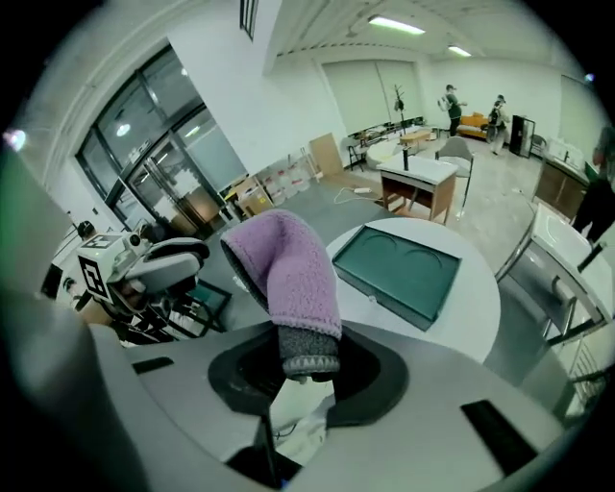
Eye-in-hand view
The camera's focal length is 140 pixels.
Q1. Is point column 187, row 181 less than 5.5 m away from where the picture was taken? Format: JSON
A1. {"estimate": true}

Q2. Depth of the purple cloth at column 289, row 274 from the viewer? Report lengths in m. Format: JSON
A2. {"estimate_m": 0.08}

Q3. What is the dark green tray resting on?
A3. The dark green tray is on a round white table.

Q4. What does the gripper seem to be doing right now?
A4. It seems to be holding up a fuzzy purple cloth item, perhaps to move or place it.

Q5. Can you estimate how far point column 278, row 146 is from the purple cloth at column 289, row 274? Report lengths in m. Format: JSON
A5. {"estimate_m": 3.29}

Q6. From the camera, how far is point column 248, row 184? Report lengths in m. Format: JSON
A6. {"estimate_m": 2.48}

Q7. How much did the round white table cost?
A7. Can't tell from a photo.

